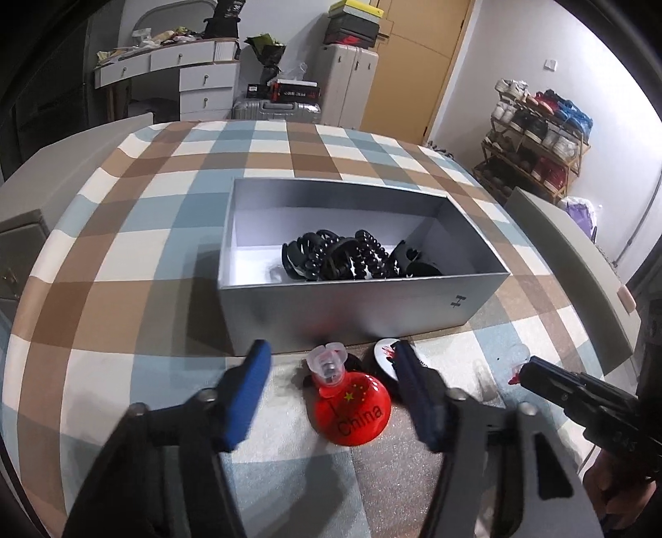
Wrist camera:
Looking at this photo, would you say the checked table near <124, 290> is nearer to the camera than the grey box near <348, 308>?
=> no
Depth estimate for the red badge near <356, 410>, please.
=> ~12.5 cm
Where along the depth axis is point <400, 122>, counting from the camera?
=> ~195.1 cm
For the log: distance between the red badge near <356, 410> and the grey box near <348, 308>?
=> ~5.6 cm
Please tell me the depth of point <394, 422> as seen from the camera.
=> ~13.4 cm
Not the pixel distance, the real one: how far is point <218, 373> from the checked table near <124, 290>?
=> ~10.6 cm
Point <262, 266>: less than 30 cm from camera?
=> yes
